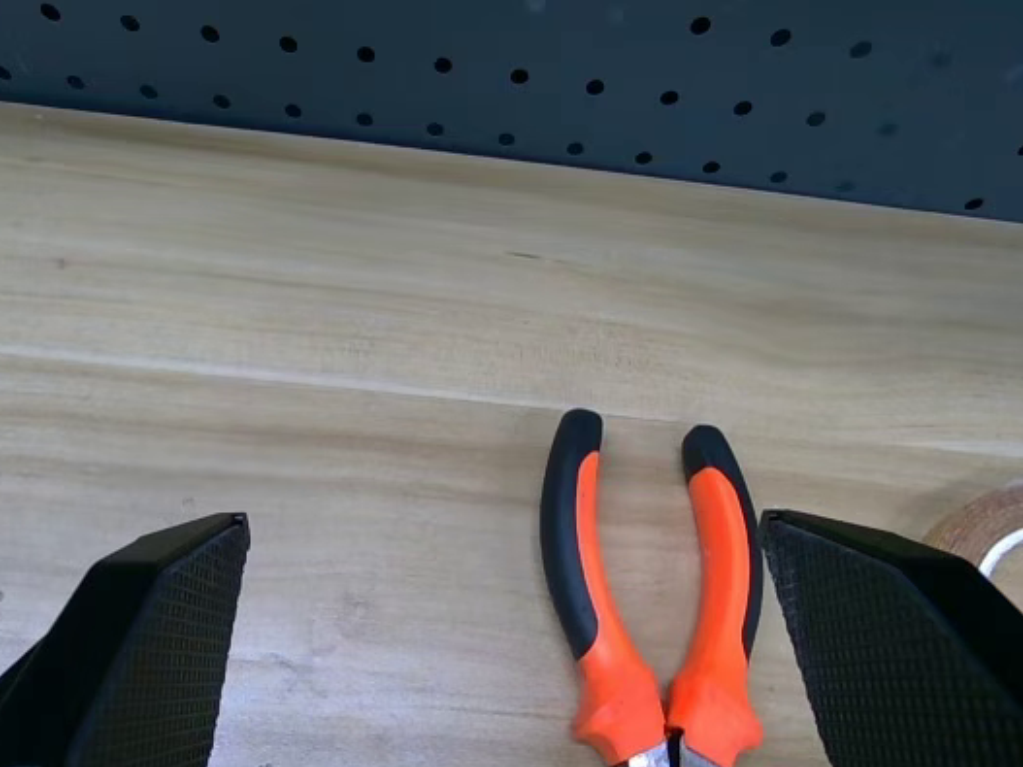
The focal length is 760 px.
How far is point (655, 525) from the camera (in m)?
0.227
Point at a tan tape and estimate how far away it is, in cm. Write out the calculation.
Position in the image: (1016, 515)
Opposite edges: (982, 496), (1009, 550)
Apparent span = √((1009 − 982)² + (550 − 496)²) = 60 px
Physical span ≈ 1.8 cm
Distance = focal length × physical span ÷ apparent span = 760 × 1.8 ÷ 60 = 22.8 cm
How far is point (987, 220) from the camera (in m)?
0.307
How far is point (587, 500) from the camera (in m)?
0.209
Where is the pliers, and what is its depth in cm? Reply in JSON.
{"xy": [676, 756], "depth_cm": 18.1}
